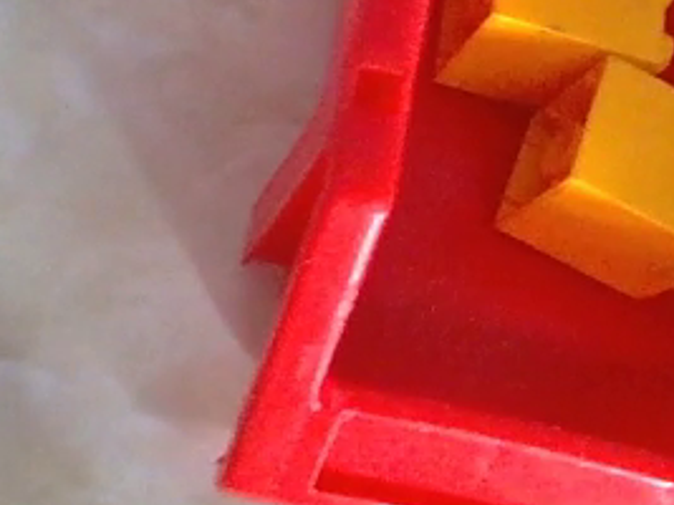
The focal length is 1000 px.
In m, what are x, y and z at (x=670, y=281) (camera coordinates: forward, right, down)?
(0.228, 0.070, 0.006)

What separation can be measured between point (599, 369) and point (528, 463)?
59 mm

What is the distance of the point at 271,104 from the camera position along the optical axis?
0.761 ft

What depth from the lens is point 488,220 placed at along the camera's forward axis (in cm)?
23.6

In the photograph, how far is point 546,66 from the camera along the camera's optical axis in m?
0.227

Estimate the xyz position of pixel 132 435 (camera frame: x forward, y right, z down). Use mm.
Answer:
(200, -42, 38)

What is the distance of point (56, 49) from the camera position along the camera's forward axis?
220 millimetres

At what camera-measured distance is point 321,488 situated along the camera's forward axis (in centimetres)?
17.5

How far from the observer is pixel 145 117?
8.73 inches

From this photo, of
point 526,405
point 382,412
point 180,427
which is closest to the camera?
point 382,412

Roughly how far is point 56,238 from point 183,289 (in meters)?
0.029

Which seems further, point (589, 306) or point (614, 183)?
point (589, 306)

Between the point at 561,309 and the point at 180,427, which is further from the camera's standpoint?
the point at 561,309

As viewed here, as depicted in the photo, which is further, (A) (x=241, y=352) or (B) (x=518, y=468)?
(A) (x=241, y=352)

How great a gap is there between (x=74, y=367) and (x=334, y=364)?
5.5cm

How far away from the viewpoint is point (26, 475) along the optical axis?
0.192 metres

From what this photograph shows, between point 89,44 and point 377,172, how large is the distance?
0.106 meters

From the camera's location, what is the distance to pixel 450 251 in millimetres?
231

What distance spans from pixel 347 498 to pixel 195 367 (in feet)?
0.159

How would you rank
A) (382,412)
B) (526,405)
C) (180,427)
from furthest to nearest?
(526,405) → (180,427) → (382,412)

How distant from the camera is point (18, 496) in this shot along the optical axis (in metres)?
0.190

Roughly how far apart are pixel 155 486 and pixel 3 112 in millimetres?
88

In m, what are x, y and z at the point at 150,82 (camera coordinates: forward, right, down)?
(0.224, -0.043, -0.039)
